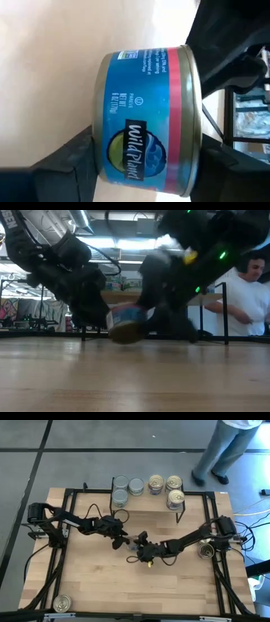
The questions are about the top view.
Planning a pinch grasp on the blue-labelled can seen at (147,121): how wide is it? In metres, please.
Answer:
0.044 metres
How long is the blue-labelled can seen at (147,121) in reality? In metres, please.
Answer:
0.067 metres
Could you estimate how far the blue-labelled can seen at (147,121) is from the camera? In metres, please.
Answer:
0.074 metres
